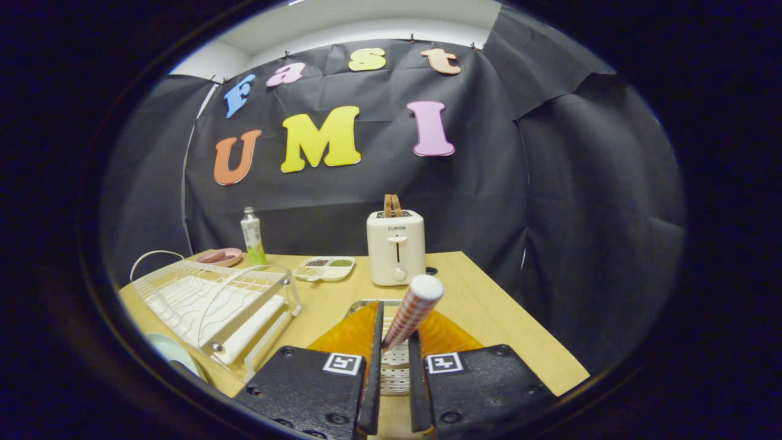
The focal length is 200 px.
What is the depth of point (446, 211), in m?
0.742
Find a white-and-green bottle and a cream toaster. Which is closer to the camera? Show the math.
White-and-green bottle: at (251, 223), depth ≈ 46.2 cm
Cream toaster: at (394, 233), depth ≈ 38.5 cm
Depths: 38.5 < 46.2
Closer: cream toaster
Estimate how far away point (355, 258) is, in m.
0.620
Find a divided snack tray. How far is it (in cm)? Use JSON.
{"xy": [321, 267], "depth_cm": 50.0}
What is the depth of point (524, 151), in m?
0.685
